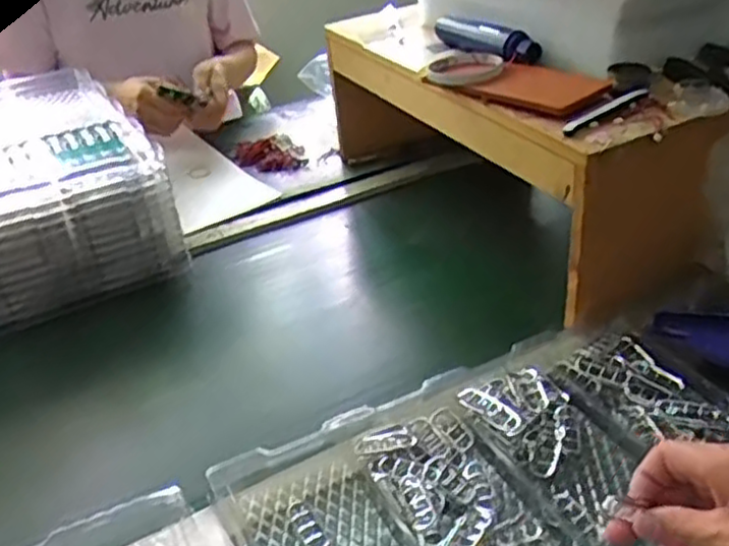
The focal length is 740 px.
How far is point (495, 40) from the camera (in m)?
0.89
